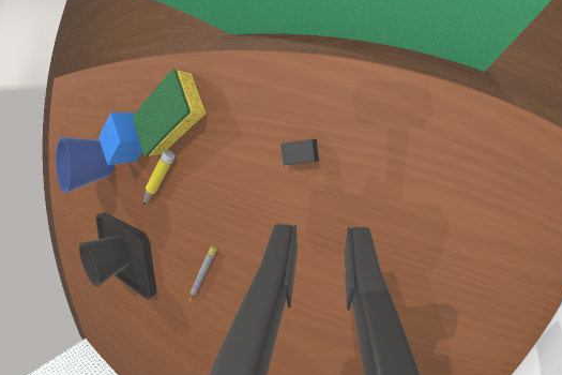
1. Give the distance from the end effector fingertips to the marker seen at x=158, y=174. Tell me briefly.
27.1 cm in a straight line.
2. What's the remaining forward stroke to the pen seen at x=202, y=271? Tell me briefly.
10.2 cm in the pointing direction.
3. Lateral offset, tool tip to the tray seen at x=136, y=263? Answer in a sentence.
I'd say 32.2 cm left.
4. Along the approach direction, how far must the gripper still advance to reach the cup seen at x=104, y=257? Answer in a sentence.
The cup seen at x=104, y=257 is 10.7 cm ahead.
5. Based on this wrist cam shot, is the block seen at x=120, y=139 left of where the TCP is now?
Yes.
